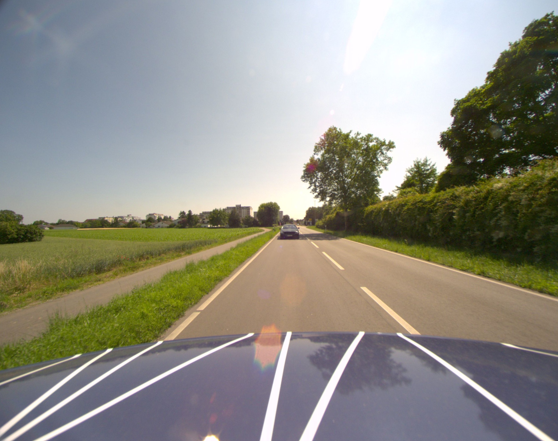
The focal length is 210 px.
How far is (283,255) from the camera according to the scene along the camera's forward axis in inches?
431

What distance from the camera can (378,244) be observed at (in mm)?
13284

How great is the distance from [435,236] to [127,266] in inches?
645

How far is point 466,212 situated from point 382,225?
8332 mm

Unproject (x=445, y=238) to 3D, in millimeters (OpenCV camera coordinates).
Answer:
(8176, 869, 10037)

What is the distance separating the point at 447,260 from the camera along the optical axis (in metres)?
7.74

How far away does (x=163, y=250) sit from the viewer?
15.5 m

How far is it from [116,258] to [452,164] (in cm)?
2210

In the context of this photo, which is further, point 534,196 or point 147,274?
point 147,274

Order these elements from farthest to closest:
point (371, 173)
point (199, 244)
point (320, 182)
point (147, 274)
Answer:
1. point (320, 182)
2. point (371, 173)
3. point (199, 244)
4. point (147, 274)

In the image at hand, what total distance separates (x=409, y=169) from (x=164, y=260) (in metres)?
25.0

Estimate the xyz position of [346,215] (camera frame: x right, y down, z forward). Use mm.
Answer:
(9762, -693, 30422)

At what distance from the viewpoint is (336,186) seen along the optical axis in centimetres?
2980

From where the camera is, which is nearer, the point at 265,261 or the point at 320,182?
the point at 265,261

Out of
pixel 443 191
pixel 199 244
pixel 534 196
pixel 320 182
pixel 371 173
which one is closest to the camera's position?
pixel 534 196

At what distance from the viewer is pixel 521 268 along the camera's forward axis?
5898 mm

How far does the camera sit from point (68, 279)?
9687 mm

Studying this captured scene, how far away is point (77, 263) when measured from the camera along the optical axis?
1128 centimetres

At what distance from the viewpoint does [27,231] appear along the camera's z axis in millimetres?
38979

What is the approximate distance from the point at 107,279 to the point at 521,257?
52.3 ft

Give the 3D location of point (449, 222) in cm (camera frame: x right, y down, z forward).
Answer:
(811, 11, 975)

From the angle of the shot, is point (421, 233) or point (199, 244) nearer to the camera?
point (421, 233)

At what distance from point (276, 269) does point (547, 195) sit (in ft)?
27.2
